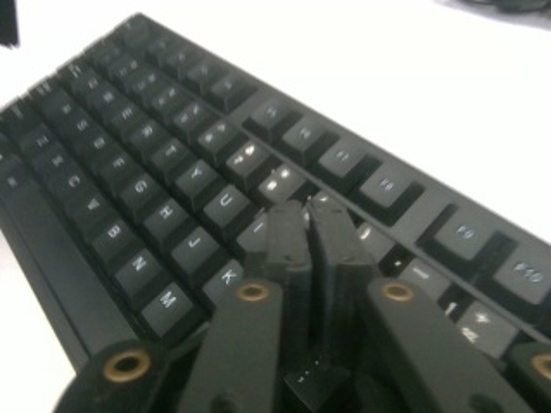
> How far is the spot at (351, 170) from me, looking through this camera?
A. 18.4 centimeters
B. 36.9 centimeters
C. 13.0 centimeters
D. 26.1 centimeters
C
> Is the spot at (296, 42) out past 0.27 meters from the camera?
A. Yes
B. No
B
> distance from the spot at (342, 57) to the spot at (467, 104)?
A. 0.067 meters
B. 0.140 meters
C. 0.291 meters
A
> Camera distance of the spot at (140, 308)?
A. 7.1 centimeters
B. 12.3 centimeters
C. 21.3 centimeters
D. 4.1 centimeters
B
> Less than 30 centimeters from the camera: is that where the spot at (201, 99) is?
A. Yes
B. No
A
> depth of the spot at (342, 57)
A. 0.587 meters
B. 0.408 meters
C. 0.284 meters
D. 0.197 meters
D
